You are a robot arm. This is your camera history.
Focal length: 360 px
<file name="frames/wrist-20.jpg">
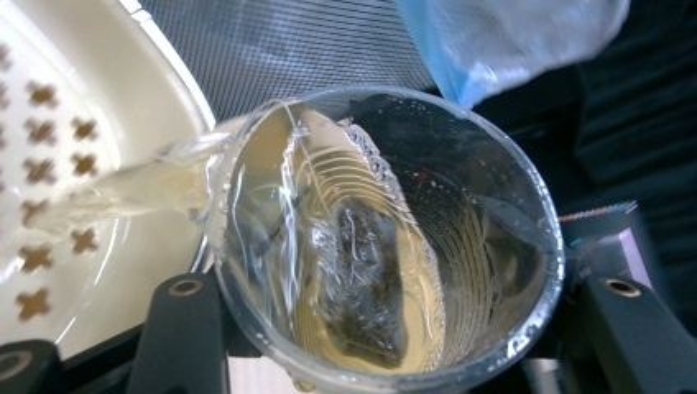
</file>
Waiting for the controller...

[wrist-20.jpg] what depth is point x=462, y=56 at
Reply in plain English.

The camera is 6.8 in from point x=462, y=56.

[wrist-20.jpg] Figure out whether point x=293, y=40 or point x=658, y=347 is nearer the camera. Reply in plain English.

Looks like point x=658, y=347.

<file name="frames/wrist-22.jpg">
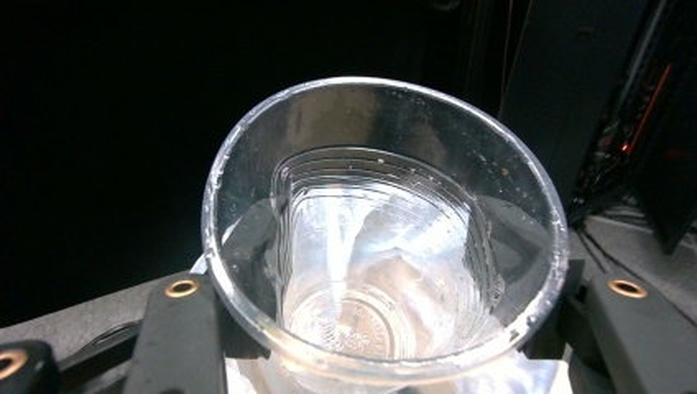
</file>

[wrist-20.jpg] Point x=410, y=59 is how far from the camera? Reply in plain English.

Looks like 8.4 in.

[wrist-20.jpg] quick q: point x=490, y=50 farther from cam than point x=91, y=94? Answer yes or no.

yes

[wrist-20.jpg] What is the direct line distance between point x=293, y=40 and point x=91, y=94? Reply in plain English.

That's roughly 4.9 in.

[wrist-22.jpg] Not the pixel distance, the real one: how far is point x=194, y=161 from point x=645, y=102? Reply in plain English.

Straight line: 77.1 in.

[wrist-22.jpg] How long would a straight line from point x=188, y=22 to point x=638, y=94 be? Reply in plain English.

About 74.3 in.

